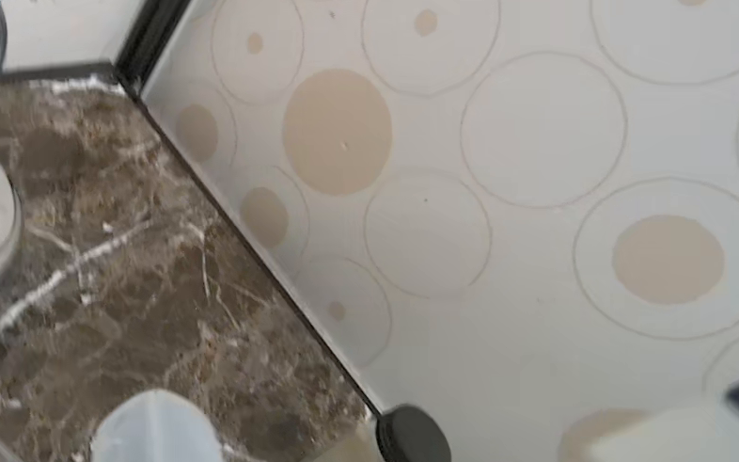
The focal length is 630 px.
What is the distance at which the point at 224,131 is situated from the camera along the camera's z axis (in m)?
0.628

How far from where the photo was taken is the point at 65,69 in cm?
55.2

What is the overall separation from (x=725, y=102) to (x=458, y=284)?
0.199 metres

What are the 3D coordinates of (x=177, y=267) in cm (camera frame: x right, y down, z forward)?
(-14.9, 2.7, 47.9)

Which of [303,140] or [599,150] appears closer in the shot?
[599,150]

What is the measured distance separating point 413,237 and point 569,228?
11.2 centimetres

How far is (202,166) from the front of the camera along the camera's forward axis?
0.649 meters

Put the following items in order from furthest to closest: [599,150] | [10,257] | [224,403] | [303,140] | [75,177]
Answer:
[303,140], [599,150], [75,177], [224,403], [10,257]

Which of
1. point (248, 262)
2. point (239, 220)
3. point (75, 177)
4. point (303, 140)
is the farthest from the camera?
point (239, 220)

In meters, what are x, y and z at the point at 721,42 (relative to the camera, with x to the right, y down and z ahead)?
(0.192, -0.103, 0.467)

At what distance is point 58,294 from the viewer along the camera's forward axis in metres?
0.388

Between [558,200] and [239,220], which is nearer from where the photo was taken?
[558,200]

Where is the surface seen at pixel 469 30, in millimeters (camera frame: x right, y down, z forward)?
(64, -137, 519)

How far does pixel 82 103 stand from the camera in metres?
0.518

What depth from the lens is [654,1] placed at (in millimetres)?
474

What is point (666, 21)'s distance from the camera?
474 millimetres

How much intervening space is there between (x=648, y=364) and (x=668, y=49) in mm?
198

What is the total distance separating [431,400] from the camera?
60.2cm

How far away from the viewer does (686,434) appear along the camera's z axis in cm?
10.6

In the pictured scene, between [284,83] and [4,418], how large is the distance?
1.239 ft

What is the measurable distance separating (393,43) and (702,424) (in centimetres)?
46.7

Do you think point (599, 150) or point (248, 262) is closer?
point (599, 150)

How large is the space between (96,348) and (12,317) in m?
0.059
